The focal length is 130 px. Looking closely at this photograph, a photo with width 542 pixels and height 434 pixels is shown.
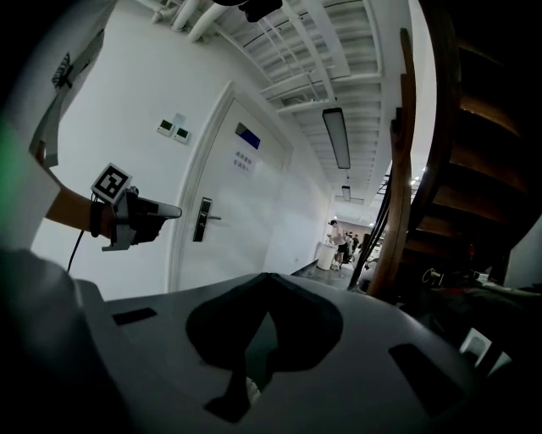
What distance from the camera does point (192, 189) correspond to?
77.3 cm

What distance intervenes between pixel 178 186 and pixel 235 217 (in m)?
0.548

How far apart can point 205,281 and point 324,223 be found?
3.671 metres

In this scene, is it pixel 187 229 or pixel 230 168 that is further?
pixel 230 168

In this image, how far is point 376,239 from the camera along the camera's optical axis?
1.459 m

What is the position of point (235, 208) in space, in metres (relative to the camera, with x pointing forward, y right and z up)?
(1.106, -0.310, 0.040)

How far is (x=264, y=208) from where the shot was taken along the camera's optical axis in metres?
1.414

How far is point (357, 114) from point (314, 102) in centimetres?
68.3

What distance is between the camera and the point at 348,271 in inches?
138.54

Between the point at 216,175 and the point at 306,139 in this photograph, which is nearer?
the point at 216,175

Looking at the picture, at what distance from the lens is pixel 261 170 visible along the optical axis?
1266mm

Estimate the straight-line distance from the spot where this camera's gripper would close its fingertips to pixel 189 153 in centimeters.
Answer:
90.9

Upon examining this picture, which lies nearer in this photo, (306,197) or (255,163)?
(255,163)

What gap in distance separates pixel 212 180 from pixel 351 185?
360.2cm

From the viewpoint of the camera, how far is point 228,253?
112.3 centimetres

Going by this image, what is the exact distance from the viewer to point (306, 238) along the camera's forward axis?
2.712 metres

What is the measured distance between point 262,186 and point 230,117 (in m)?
0.718

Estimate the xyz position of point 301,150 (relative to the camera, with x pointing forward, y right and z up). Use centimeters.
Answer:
(184.1, 47.7, 97.1)

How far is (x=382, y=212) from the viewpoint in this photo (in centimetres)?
137.4

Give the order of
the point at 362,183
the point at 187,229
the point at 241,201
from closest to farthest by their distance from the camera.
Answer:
the point at 187,229, the point at 241,201, the point at 362,183

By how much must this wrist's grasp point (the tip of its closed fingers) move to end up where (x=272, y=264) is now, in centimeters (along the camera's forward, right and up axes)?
(167.2, 3.2, -70.1)

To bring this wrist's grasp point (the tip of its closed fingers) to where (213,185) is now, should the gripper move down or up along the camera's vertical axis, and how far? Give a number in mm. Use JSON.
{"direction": "up", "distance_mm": 260}

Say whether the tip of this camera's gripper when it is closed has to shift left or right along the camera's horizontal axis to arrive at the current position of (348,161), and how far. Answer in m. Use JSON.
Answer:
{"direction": "right", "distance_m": 1.187}

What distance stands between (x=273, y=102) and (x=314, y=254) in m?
3.742

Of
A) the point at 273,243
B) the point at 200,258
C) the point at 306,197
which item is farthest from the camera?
the point at 306,197

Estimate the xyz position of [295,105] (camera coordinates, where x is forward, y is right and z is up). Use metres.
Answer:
(1.095, 0.269, 1.132)

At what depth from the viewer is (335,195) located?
13.964 ft
